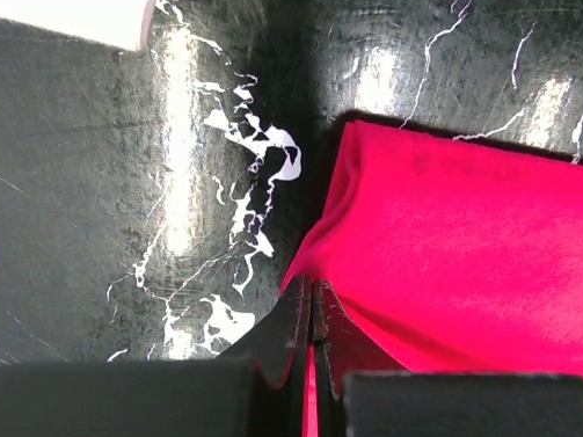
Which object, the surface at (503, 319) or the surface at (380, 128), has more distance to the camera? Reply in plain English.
The surface at (503, 319) is the farther one.
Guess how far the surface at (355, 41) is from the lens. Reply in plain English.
Looks like 11.9 centimetres.
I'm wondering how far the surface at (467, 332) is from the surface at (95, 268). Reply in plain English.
The distance is about 13.3 centimetres.
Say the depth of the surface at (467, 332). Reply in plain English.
Its depth is about 16.3 centimetres.
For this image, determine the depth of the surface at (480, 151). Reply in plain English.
I'd say 13.3 centimetres.
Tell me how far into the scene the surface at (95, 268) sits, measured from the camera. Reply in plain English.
The camera is 15.2 centimetres from the surface at (95, 268).
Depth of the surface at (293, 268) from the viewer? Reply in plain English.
Depth: 14.7 centimetres.
